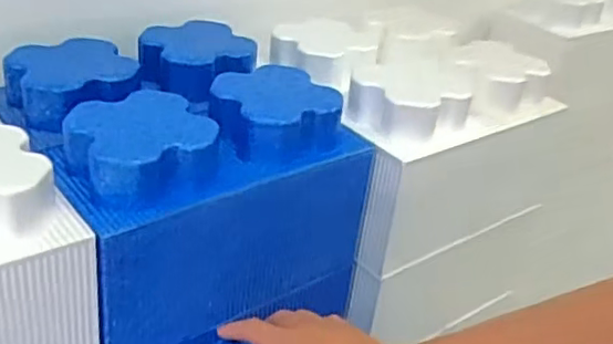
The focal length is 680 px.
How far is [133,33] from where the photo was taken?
900 mm

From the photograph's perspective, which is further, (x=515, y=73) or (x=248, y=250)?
(x=515, y=73)

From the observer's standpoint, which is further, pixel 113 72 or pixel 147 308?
pixel 113 72

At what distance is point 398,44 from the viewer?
2.902 feet

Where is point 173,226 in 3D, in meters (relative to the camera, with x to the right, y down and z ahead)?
(-0.112, 0.045, 0.574)

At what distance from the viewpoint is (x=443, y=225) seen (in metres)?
0.793

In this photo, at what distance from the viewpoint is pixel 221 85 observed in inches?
26.29

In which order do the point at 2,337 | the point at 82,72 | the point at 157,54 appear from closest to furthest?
the point at 2,337 → the point at 82,72 → the point at 157,54

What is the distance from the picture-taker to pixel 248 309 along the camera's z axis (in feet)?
2.282

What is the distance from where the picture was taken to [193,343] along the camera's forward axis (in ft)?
2.191

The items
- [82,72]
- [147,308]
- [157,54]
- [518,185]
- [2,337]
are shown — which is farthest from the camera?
[518,185]

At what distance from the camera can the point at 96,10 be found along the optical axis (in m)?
0.834

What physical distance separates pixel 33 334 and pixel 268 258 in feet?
0.762

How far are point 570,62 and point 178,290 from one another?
84.4 centimetres

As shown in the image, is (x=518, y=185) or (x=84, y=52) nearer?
(x=84, y=52)

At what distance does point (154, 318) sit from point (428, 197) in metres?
0.314

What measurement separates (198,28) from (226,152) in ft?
0.710

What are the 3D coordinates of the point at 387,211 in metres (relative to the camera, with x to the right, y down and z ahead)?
(0.086, 0.042, 0.732)

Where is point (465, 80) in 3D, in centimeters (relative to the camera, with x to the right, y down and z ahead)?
(18.3, -10.6, 78.8)

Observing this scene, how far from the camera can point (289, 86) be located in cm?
69.0

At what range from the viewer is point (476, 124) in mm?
797

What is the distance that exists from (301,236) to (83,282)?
23.0cm

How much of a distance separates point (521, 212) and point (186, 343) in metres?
0.494
